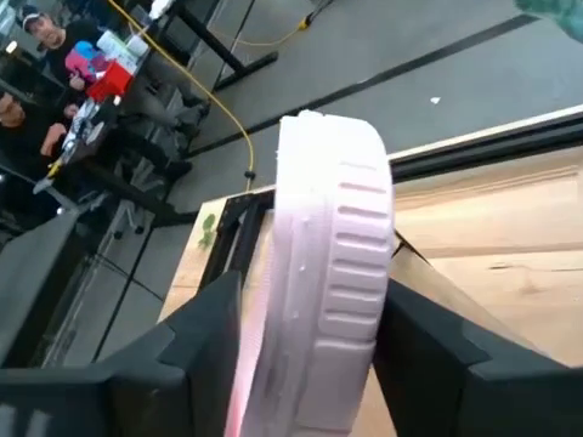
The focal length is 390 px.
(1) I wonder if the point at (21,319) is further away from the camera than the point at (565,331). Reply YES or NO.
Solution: YES
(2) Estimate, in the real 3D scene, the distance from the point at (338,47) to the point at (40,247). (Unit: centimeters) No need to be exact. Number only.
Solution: 230
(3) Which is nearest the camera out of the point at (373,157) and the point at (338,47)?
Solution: point at (373,157)
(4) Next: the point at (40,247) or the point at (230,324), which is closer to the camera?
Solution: point at (230,324)
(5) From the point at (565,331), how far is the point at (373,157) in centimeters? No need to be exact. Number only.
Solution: 28
